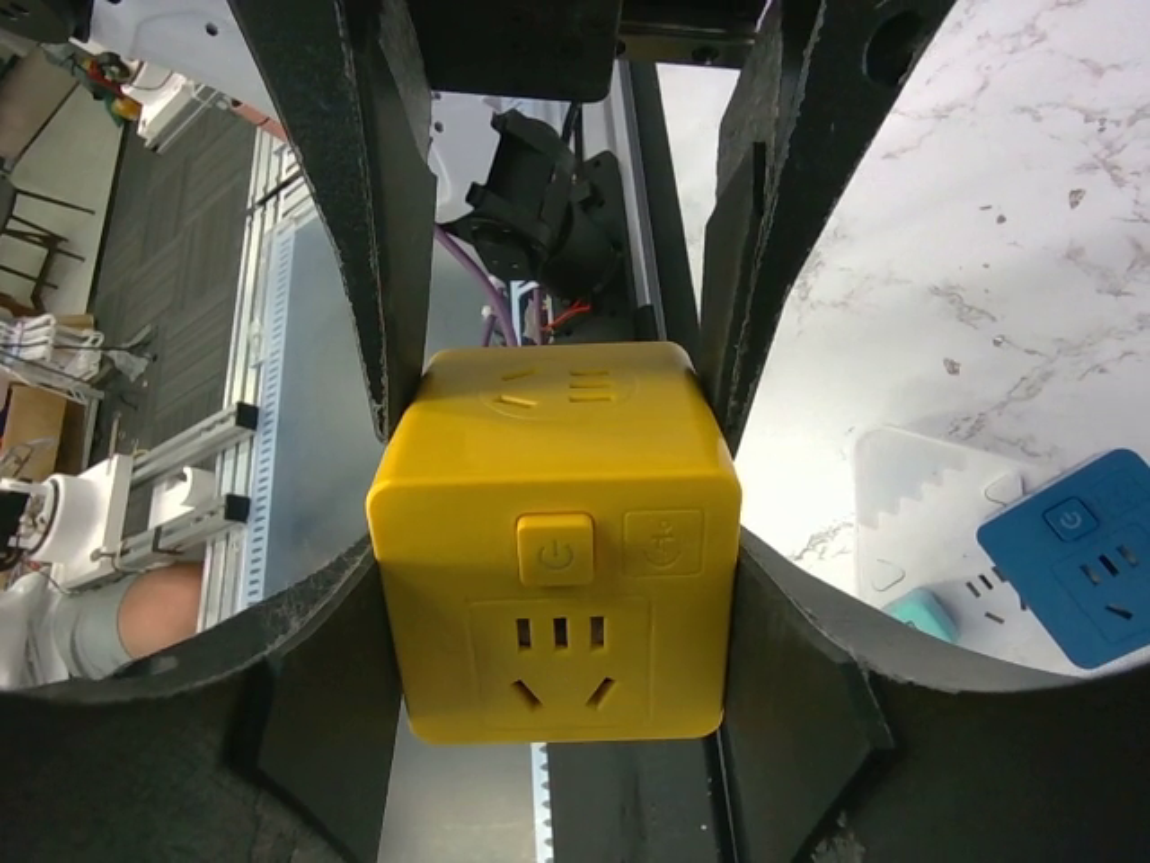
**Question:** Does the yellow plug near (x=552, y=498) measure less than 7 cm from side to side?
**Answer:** Yep.

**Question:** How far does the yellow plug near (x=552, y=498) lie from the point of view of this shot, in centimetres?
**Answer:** ~10.7 cm.

